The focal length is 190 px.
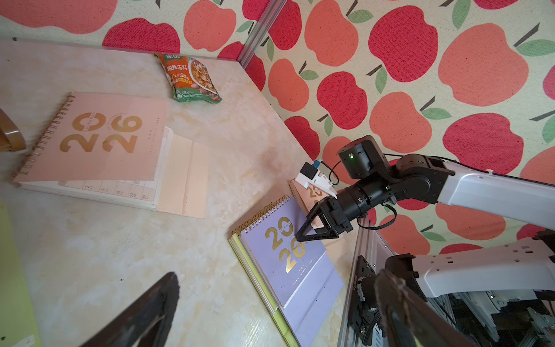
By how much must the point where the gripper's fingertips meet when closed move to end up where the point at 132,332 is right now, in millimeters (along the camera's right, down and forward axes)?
(-49, 2, -29)

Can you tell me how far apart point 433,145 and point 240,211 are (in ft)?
1.95

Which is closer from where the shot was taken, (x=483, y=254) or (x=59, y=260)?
(x=59, y=260)

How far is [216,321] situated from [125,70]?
44.8 cm

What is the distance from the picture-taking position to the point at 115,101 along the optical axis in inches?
11.65

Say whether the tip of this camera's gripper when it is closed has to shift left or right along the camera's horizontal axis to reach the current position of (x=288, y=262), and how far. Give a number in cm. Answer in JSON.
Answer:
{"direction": "right", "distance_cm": 2.6}

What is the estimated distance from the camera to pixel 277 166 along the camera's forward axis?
0.54 meters

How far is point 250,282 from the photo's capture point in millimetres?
328

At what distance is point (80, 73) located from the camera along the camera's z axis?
0.32 m

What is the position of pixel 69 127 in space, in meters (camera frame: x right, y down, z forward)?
(-0.270, -0.053, 0.255)

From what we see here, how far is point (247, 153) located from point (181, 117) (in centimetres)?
16.4

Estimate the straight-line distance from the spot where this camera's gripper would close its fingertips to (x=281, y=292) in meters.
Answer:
0.28

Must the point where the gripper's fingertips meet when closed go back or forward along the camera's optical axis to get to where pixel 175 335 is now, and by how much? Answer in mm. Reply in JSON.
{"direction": "forward", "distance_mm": 140}

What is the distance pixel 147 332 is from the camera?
0.253 feet

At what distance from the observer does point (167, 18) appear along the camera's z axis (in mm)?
453

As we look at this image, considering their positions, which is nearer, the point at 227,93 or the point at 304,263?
the point at 304,263

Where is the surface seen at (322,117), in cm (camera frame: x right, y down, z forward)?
(17.6, -17.8, 70.6)

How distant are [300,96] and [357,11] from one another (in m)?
0.28

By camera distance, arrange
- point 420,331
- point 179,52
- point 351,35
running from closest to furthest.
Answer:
point 420,331 < point 179,52 < point 351,35

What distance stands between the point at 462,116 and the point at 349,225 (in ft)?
1.56

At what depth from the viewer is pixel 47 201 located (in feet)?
0.73

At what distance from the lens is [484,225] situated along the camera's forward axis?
1.944 ft

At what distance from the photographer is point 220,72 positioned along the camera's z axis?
0.59 m

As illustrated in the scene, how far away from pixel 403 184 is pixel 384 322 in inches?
11.66

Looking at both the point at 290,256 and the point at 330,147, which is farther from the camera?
the point at 330,147

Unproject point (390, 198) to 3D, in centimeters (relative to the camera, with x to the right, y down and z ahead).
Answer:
(21.1, 4.8, 35.0)

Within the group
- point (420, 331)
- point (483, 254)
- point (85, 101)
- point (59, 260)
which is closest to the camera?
point (420, 331)
